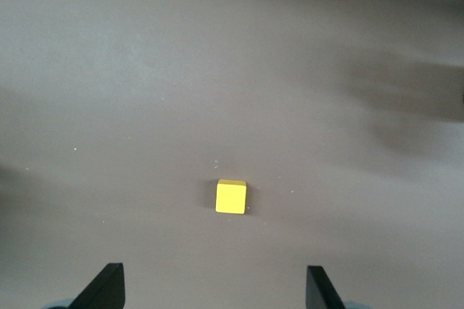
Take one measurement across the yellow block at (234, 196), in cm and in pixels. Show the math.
Physical span ~ 4.8 cm
Edges: (217, 195), (245, 197)
Span in the image = sqrt((245 - 217)**2 + (197 - 195)**2) = 28 px
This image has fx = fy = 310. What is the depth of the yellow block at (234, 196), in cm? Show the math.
Depth = focal length * physical span / span in the image = 310 * 4.8 / 28 = 53.1 cm
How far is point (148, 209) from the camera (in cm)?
59.2
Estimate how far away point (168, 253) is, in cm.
60.1
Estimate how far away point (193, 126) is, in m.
0.572
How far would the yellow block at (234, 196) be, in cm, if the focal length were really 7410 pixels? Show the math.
Depth = focal length * physical span / span in the image = 7410 * 4.8 / 28 = 1270.3 cm
